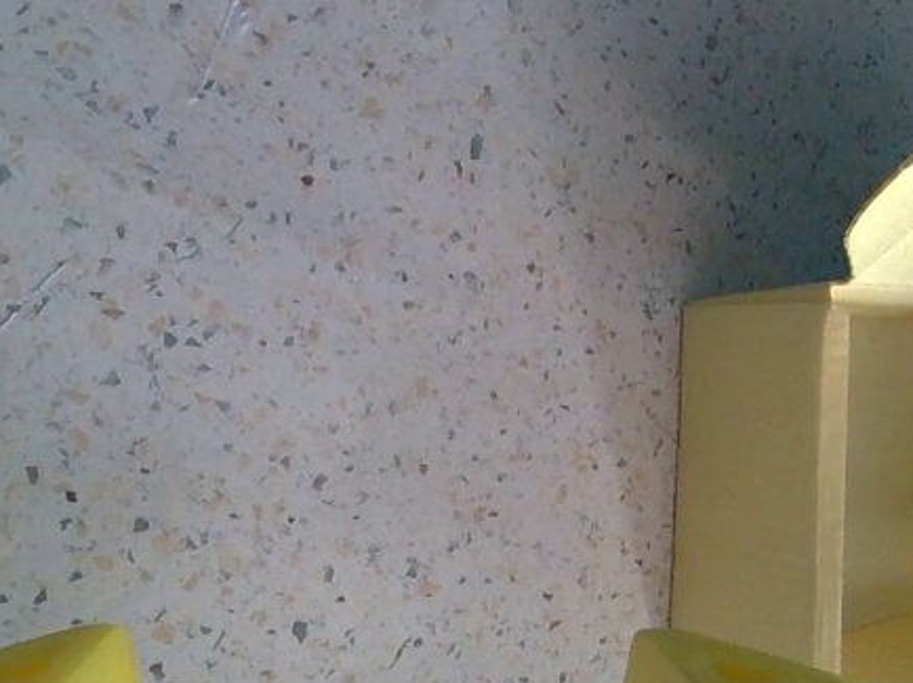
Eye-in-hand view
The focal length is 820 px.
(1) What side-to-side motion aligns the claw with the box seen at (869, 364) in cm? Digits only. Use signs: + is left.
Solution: -15
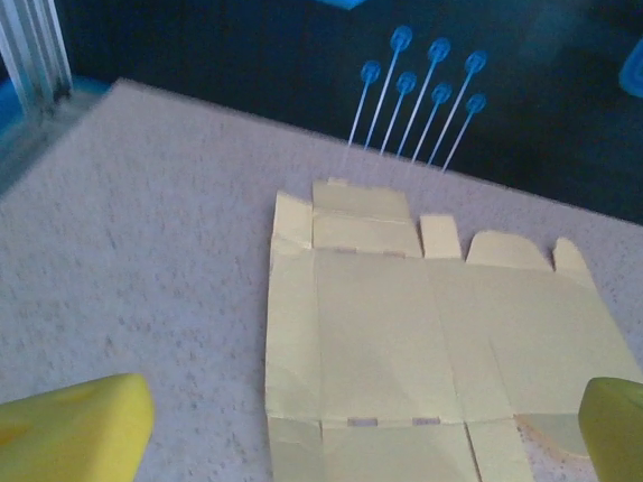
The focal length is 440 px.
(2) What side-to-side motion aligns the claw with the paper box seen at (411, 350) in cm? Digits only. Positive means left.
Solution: -4
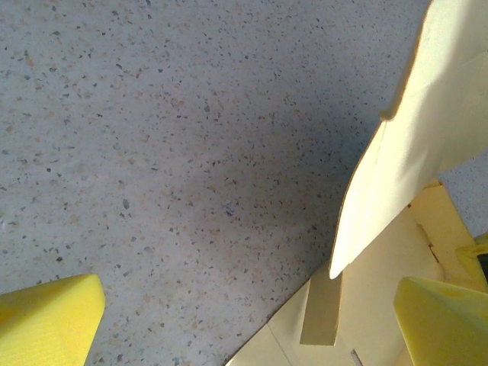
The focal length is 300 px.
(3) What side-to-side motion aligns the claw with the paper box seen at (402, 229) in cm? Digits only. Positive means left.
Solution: -14
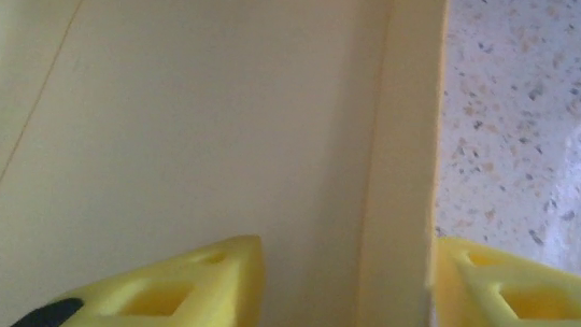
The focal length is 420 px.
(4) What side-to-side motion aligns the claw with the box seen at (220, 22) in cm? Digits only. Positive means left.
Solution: 4
